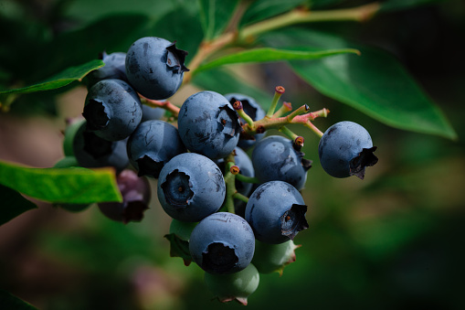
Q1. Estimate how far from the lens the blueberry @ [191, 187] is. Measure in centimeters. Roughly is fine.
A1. ~14 cm

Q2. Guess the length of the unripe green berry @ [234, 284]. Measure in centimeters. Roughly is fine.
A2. ~1 cm

